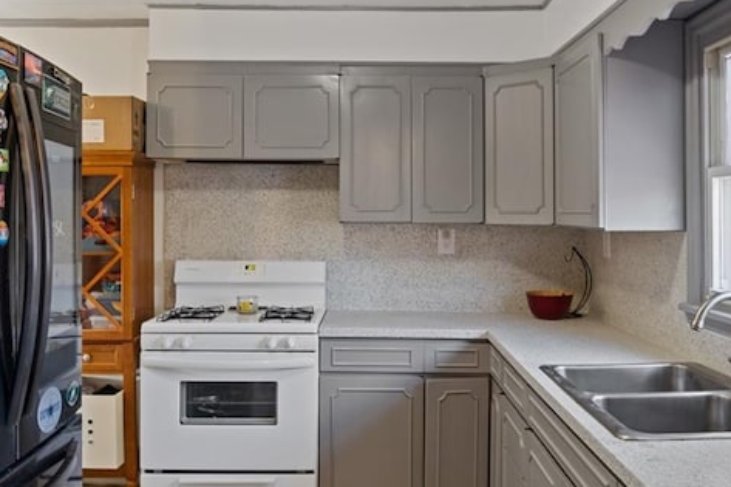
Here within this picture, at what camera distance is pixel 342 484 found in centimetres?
285

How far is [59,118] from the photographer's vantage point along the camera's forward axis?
5.51 feet

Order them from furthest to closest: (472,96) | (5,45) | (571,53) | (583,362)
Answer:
1. (472,96)
2. (571,53)
3. (583,362)
4. (5,45)

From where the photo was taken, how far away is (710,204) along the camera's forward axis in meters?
2.16

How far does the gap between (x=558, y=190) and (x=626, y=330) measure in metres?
0.67

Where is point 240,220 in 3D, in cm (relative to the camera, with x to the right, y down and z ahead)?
(-67, -13, 335)

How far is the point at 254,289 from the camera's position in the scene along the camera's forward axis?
326 cm

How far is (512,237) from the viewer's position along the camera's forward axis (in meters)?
3.32

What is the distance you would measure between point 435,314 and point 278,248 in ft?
2.96

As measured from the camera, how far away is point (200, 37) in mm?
3046

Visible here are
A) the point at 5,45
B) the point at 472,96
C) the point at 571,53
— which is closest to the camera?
the point at 5,45

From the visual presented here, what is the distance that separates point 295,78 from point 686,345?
2.06 m

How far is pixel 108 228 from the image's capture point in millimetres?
3063

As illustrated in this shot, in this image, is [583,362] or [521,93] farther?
[521,93]

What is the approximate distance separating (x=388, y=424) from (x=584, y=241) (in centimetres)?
140

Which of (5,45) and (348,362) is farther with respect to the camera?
(348,362)

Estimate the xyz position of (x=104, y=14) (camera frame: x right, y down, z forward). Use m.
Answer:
(-1.35, -1.19, 3.19)

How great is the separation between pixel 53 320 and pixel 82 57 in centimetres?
219

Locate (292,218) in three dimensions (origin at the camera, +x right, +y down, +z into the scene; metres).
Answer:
(-0.39, -0.14, 3.35)

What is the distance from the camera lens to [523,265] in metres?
3.33

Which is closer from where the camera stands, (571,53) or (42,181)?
(42,181)

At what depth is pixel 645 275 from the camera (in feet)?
8.38

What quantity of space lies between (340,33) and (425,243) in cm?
118
